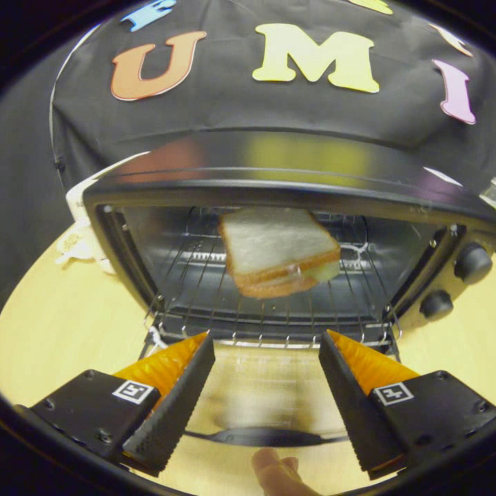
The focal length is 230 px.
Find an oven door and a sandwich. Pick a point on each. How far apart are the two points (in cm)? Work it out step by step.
Oven door: at (258, 393), depth ≈ 18.6 cm
Sandwich: at (278, 251), depth ≈ 20.5 cm
Offset in the image plane ≈ 16.2 cm
Depth offset = 20.5 - 18.6 = 1.9 cm
Total distance = √(offset in the image plane² + depth offset²) = √(16.2² + 1.9²) = 16.3 cm
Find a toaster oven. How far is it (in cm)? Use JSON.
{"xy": [293, 200], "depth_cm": 11.4}
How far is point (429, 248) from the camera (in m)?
0.143
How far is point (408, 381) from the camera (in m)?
0.068
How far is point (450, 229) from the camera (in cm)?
12.1
